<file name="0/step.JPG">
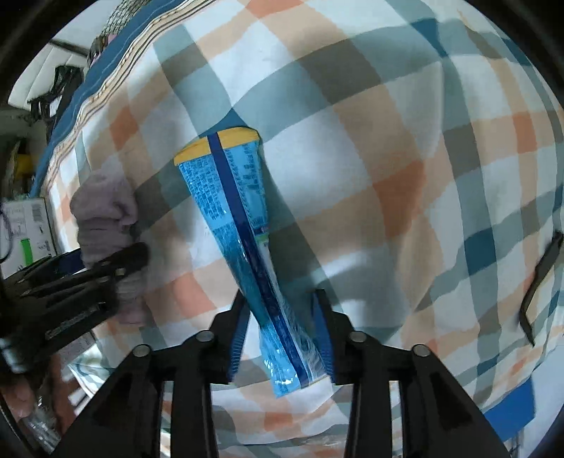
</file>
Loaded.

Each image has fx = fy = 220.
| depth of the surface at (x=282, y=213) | 11.2cm |
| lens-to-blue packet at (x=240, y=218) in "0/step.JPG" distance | 10.2cm |
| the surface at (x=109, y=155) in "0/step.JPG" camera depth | 13.3cm |
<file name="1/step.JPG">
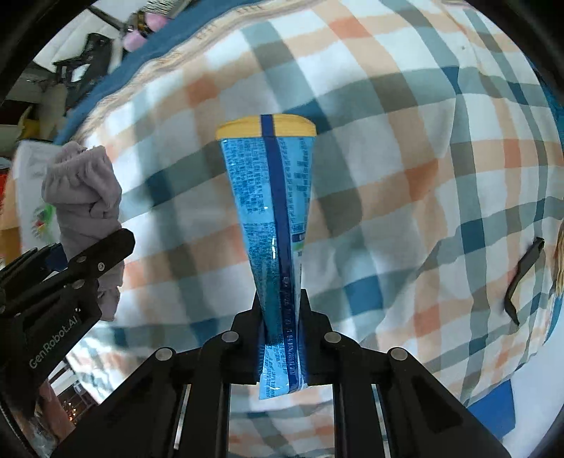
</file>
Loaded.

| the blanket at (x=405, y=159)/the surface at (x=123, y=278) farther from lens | The surface at (x=123, y=278) |
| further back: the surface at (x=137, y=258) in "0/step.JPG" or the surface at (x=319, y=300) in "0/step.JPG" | The surface at (x=137, y=258) in "0/step.JPG" |
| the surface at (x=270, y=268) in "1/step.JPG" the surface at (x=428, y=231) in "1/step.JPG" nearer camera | The surface at (x=270, y=268) in "1/step.JPG" |
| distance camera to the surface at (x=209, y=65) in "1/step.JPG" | 14.9cm |
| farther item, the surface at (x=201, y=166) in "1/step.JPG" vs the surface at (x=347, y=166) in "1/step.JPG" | The surface at (x=201, y=166) in "1/step.JPG" |
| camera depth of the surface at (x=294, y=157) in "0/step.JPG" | 10.1cm |
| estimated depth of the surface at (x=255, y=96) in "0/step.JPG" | 9.7cm |
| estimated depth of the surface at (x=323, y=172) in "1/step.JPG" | 14.7cm |
